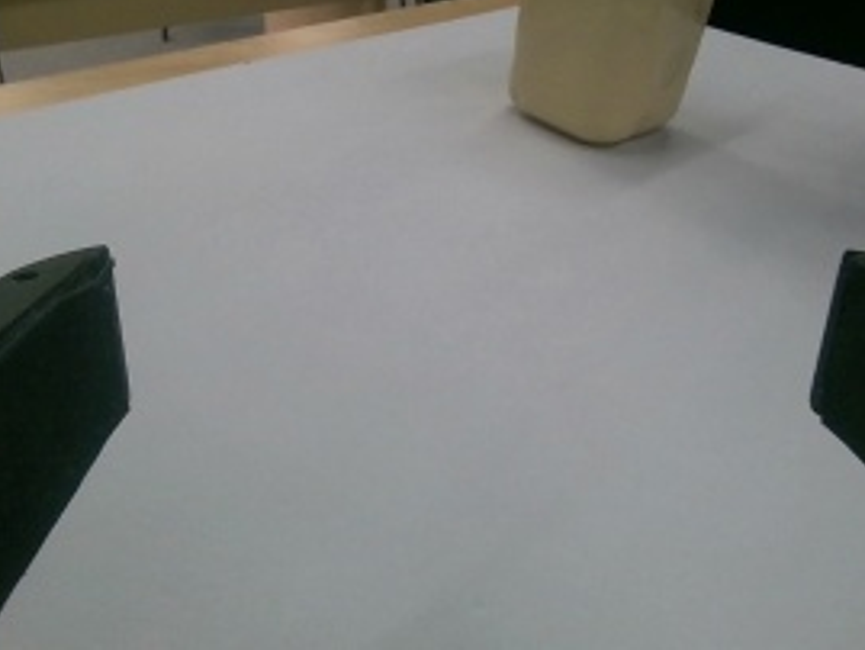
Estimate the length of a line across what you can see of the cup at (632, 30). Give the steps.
Physical size: about 10.0 cm
Endpoints: (521, 6), (700, 45)
Size in pixels = sqrt((700 - 521)^2 + (45 - 6)^2) = 183 px
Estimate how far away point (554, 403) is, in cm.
23.1
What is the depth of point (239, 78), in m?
0.45
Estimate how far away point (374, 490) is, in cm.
19.8
